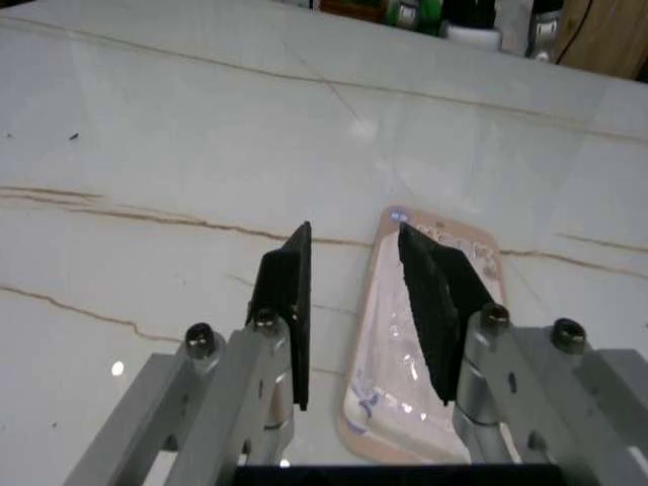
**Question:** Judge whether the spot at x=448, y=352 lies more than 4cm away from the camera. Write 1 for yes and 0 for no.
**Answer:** 1

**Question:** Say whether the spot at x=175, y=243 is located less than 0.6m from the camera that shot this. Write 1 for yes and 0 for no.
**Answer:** 1

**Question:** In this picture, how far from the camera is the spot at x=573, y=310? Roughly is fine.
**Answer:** Roughly 27cm.

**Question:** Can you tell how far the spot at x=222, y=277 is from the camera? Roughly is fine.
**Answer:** Roughly 26cm from the viewpoint.

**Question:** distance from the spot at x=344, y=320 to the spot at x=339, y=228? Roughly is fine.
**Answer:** About 8cm apart.

